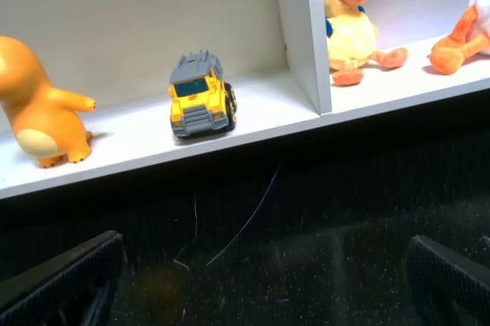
What would the coordinates of the yellow toy truck be in the camera's reference frame (x right, y up, z backward), in inches? -> -1.6, 2.1, -11.1
how far is the orange dinosaur toy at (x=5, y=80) from the camera along each axis (x right, y up, z backward)? give three numbers in inches. -> -8.6, 3.0, -10.4
